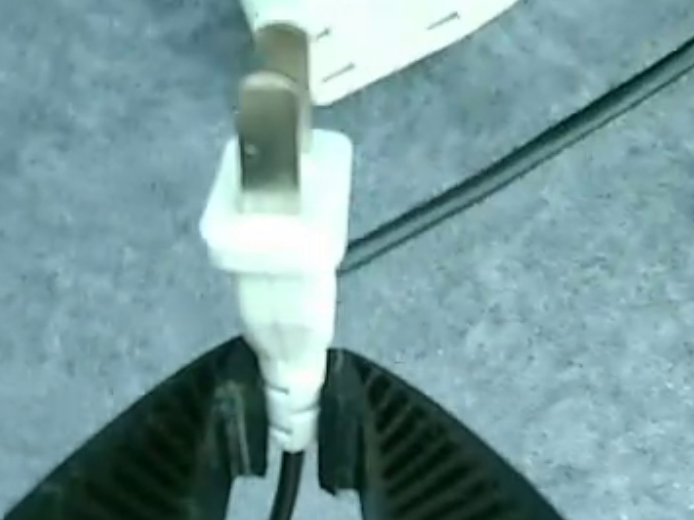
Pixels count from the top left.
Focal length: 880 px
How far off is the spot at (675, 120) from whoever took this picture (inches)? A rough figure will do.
7 inches.
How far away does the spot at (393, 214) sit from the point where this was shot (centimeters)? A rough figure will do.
20 centimeters.
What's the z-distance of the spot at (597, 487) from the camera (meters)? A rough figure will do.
0.24 meters.
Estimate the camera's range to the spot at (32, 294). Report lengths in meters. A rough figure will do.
0.21 meters.
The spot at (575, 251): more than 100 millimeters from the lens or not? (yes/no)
Yes.
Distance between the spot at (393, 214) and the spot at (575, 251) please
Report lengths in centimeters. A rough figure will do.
4 centimeters.
